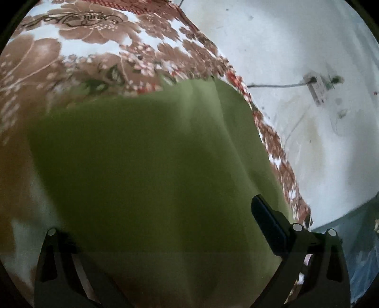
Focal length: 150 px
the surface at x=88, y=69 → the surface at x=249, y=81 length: 29.4 in
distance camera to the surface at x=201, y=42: 19.8 in
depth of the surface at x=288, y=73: 21.1 in
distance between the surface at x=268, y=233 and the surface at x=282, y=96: 30.5 in
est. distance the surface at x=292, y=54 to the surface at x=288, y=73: 4.5 in
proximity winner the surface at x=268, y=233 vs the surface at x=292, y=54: the surface at x=268, y=233
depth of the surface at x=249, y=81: 25.4 in
